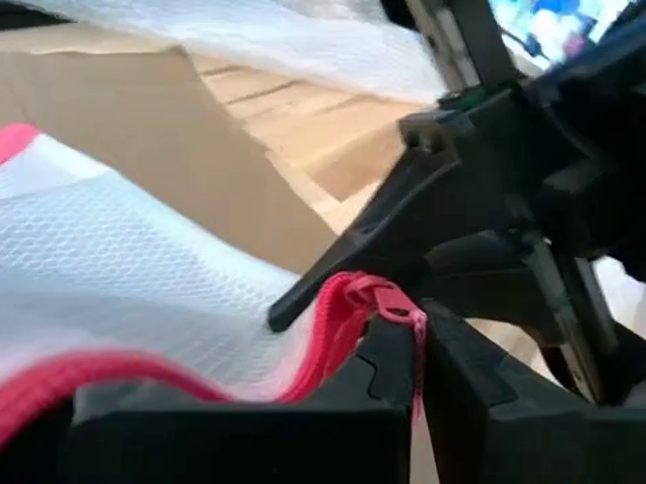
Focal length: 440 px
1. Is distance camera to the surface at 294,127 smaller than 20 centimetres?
no
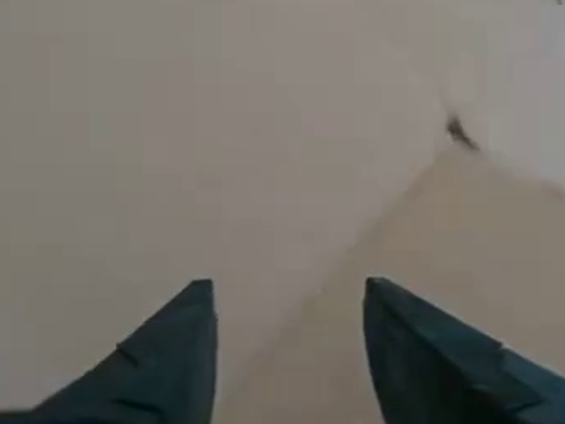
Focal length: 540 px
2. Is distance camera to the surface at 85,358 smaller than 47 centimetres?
yes
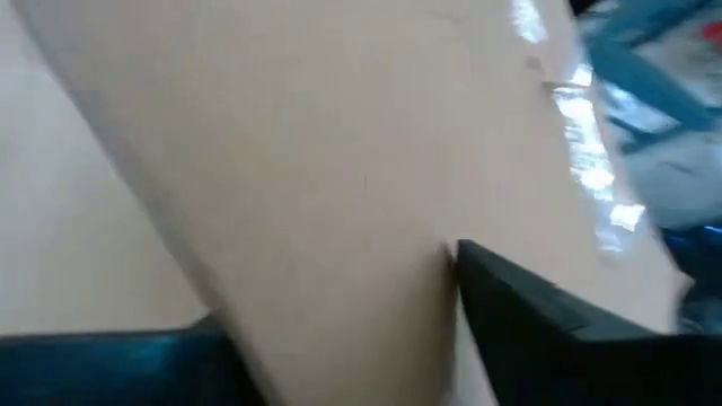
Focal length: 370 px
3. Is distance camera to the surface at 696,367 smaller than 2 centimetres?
no
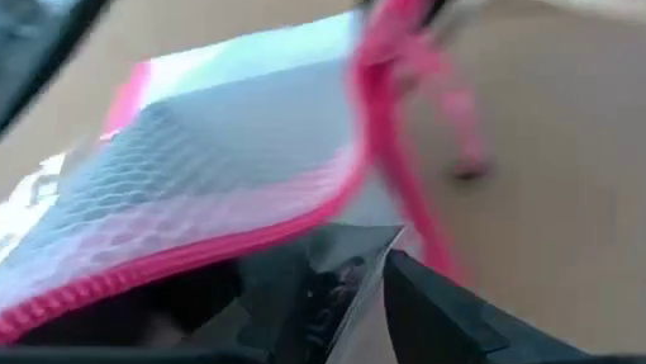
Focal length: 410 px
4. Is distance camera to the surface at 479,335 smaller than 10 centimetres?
yes
